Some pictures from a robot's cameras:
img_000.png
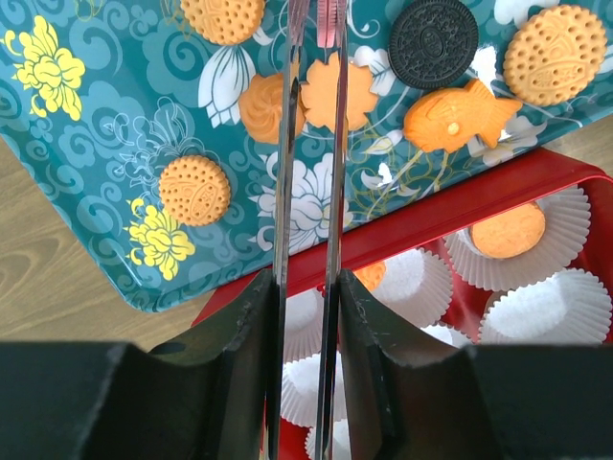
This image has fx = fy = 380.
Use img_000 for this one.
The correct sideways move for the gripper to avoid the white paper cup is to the left.
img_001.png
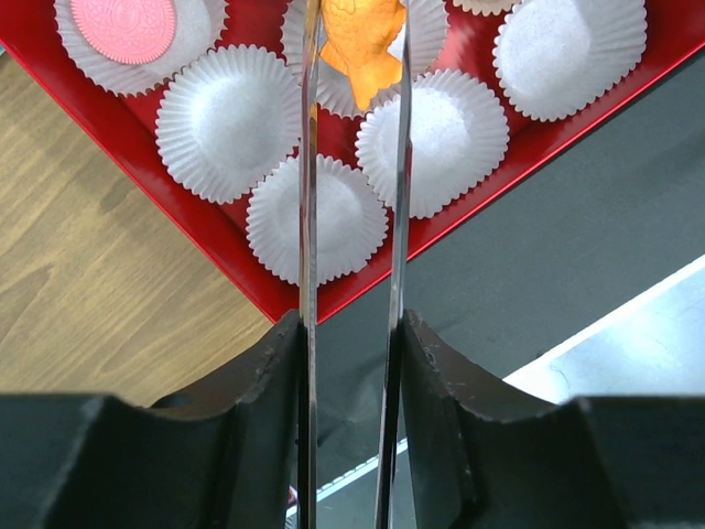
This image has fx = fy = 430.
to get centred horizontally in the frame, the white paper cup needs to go right.
